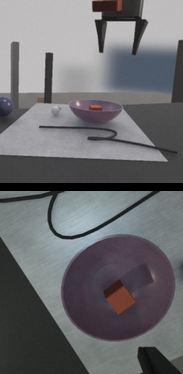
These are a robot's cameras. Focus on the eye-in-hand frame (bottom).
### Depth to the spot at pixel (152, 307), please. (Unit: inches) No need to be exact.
11 inches

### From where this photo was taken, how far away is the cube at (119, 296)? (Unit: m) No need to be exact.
0.26 meters

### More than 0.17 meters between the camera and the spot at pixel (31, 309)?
Yes

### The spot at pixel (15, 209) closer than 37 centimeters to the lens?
Yes

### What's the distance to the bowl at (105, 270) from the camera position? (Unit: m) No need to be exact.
0.28 meters

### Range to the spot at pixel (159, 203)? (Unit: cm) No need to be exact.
26 centimeters

